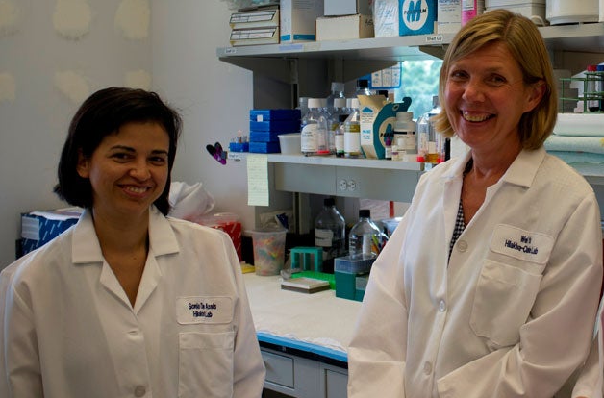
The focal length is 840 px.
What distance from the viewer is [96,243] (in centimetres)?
172

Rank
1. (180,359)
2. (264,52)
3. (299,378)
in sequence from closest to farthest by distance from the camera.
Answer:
(180,359)
(299,378)
(264,52)

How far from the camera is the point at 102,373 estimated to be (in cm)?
166

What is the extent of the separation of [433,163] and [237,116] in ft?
3.84

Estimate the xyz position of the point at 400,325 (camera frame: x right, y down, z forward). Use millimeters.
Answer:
(220, 283, 1885)

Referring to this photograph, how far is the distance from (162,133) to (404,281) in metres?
0.63

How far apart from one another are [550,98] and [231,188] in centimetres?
215

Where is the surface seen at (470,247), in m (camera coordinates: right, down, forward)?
(0.35, 0.10, 1.77)

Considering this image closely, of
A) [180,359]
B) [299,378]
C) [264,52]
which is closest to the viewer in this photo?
[180,359]

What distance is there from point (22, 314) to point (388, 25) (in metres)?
1.70

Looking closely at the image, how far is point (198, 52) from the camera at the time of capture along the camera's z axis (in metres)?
3.78

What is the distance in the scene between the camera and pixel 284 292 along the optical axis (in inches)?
125

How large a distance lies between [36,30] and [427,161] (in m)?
1.79

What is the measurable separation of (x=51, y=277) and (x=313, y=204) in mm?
2090

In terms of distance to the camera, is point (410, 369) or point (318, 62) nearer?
point (410, 369)

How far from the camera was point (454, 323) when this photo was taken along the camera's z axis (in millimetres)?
1738

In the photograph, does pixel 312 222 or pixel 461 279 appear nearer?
pixel 461 279

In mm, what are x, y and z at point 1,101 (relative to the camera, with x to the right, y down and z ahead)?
(-1221, -397, 3425)

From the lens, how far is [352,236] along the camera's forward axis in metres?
3.24

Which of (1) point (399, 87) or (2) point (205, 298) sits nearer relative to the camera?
(2) point (205, 298)

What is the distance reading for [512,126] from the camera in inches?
69.3

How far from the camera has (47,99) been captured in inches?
141

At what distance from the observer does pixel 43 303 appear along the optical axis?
5.43 ft
